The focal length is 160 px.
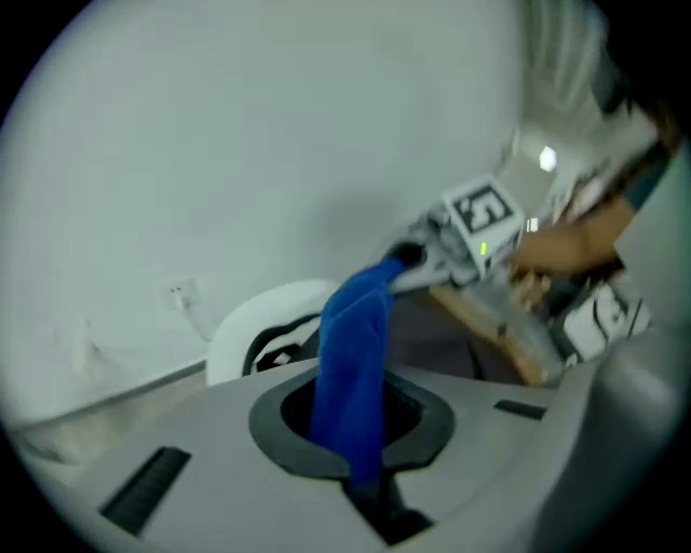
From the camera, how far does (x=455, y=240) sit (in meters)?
0.163

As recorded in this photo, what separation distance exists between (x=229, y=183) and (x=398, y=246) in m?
0.328

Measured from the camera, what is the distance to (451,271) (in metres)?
0.159

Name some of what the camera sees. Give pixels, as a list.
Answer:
- plain white wall [271,131]
- round white table [254,319]
- socket [181,293]

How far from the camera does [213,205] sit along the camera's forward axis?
255mm

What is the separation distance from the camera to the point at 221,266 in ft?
1.126

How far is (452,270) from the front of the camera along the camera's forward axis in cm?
15.8

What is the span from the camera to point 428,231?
185 mm

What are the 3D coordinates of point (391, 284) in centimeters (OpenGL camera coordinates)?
(5.5, -1.0, -19.2)

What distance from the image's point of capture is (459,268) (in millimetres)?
154

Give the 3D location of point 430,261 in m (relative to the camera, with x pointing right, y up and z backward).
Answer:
(0.098, 0.017, -0.175)

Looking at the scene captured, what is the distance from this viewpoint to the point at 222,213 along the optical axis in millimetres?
277
